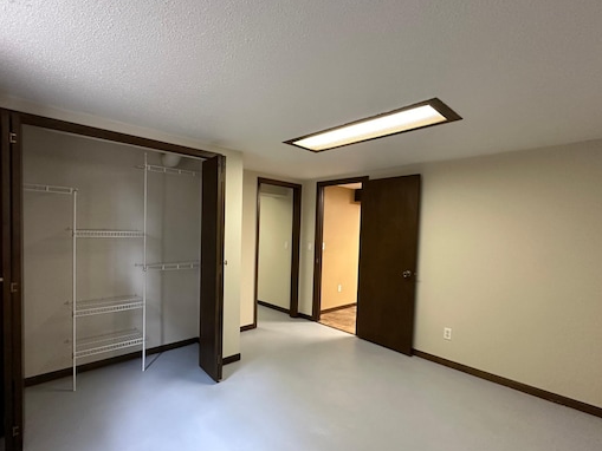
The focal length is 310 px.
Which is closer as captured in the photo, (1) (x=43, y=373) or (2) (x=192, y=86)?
(2) (x=192, y=86)

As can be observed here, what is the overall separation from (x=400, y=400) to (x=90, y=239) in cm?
316

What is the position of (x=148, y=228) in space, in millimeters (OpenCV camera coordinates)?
(-1646, 37, 3220)

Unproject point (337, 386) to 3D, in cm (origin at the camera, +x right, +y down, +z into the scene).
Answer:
(32, 148, 280)

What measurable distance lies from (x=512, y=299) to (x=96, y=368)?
4.05m

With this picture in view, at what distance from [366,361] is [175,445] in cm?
214

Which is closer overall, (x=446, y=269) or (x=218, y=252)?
(x=218, y=252)

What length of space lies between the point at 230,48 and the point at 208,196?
1.68 m

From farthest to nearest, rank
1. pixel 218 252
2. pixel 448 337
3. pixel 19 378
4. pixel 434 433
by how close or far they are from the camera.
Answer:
pixel 448 337 > pixel 218 252 > pixel 434 433 > pixel 19 378

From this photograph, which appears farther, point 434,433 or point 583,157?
point 583,157

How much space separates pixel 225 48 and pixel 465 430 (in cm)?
288

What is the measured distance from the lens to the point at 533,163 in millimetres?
2979

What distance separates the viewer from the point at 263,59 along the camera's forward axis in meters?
1.48

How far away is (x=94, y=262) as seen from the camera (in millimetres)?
2852

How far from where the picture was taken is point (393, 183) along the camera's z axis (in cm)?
389

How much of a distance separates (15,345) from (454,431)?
116 inches

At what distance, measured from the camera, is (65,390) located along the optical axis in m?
2.42

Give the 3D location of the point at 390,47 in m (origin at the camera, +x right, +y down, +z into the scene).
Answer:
(0.38, -0.76, 1.40)

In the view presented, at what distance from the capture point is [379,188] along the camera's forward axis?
4035mm

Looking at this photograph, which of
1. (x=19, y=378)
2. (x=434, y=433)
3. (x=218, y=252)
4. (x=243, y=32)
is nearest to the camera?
(x=243, y=32)

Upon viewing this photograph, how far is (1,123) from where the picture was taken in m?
1.70

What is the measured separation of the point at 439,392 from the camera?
281cm

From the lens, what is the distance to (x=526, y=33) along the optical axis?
1.29m
